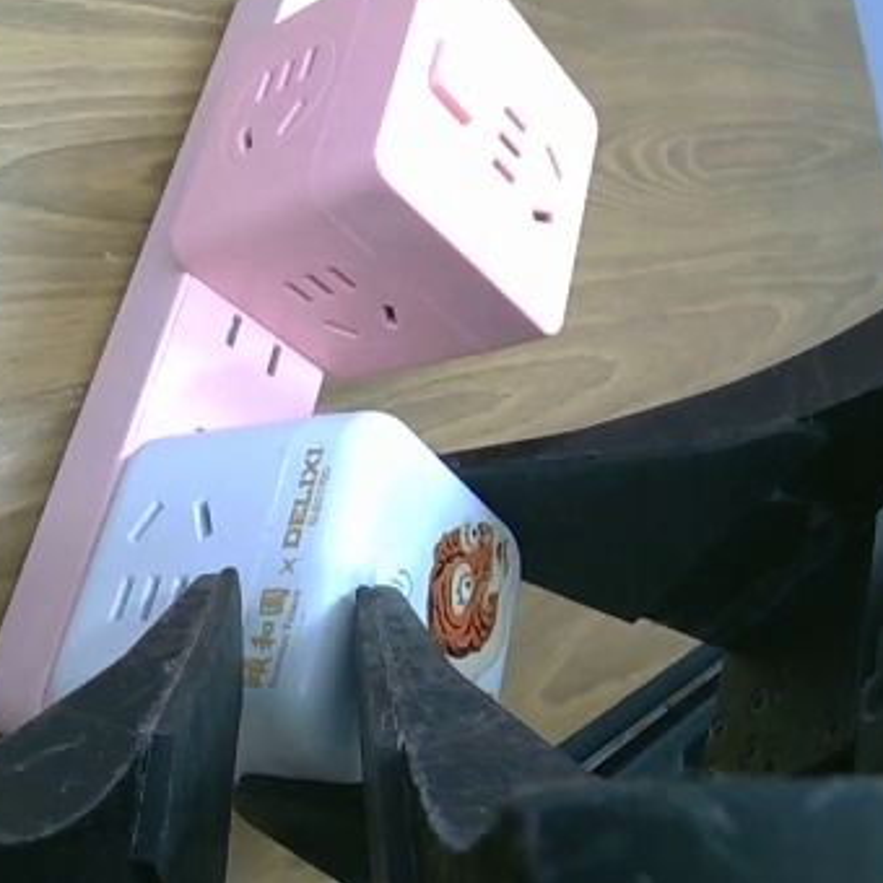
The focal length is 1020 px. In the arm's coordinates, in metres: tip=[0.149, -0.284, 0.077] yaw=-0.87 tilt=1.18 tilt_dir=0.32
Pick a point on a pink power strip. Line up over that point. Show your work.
Pink power strip: at (188, 364)
Spot straight below the gripper: (302, 605)
Error right in the image ≈ 0.018 m (as if seen from straight overhead; perspective puts the point's pixel left of the landing spot)
Error up in the image ≈ 0.052 m
Image right, in the arm's axes = (cos(yaw), sin(yaw)) = (cos(-0.87), sin(-0.87)) = (0.645, -0.764)
Image up, in the arm's axes = (-sin(yaw), cos(yaw)) = (0.764, 0.645)
Move = error right × image right + error up × image up = 0.018 × (0.645, -0.764) + 0.052 × (0.764, 0.645) = (0.051, 0.020) m
Goal = tip + move = (0.149, -0.284) + (0.051, 0.020) = (0.200, -0.264) m
Length of the move = √(0.051² + 0.020²) = 0.055 m
Already lined up (within 0.02 m)? 0.055 ≥ 0.02, so no
